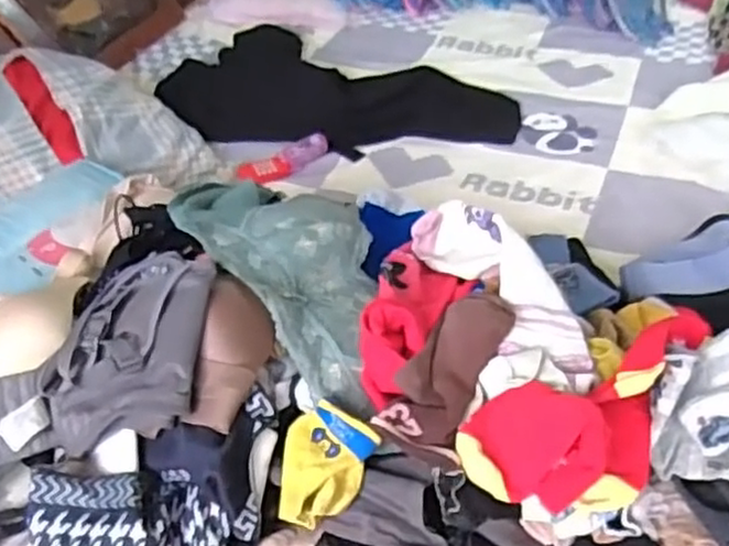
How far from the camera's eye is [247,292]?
61.7cm

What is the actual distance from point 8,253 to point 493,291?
21.64 inches

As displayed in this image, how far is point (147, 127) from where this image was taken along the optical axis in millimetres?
1110

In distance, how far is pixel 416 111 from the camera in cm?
122.0

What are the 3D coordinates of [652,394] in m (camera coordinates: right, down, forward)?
(0.223, 0.094, 0.581)

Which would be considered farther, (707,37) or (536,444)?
(707,37)

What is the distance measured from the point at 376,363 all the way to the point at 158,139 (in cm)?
65.3

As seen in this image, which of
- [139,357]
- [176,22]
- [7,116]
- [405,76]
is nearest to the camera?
[139,357]

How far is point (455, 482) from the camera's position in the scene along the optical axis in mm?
554

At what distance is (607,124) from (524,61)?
0.814 ft

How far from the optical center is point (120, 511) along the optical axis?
0.563 meters

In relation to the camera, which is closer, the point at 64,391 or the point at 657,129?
the point at 64,391

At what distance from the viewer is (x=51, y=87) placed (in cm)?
108.5

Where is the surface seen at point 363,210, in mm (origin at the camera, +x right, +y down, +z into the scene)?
(-1, -65, 786)

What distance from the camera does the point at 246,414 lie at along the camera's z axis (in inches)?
23.31

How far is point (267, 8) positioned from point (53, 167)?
0.612 meters

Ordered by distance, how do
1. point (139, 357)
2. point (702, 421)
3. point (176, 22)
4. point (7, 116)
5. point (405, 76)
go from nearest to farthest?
point (702, 421)
point (139, 357)
point (7, 116)
point (405, 76)
point (176, 22)

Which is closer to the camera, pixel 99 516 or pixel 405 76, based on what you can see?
pixel 99 516

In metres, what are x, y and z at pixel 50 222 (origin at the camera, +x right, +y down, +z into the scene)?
(-0.371, -0.059, 0.886)

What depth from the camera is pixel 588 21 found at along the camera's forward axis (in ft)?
4.518

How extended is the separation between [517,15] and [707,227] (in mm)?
714

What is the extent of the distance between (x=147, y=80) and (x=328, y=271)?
80.6 cm

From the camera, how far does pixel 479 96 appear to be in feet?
4.120
